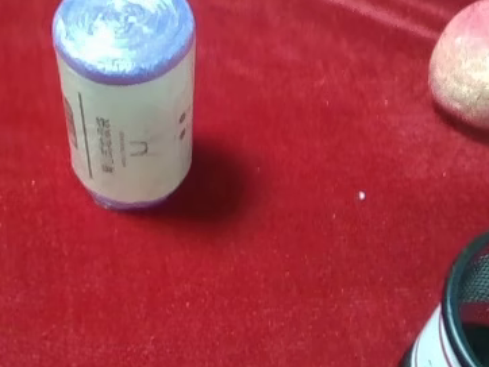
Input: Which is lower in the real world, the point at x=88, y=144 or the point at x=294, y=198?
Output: The point at x=294, y=198.
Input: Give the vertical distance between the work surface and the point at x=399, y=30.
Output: 0.0 in.
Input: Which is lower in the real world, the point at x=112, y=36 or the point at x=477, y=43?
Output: The point at x=477, y=43.
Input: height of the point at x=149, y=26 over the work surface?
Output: 4.5 in.
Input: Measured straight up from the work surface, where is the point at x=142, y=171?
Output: 1.5 in.
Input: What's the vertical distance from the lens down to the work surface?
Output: 15.0 in.
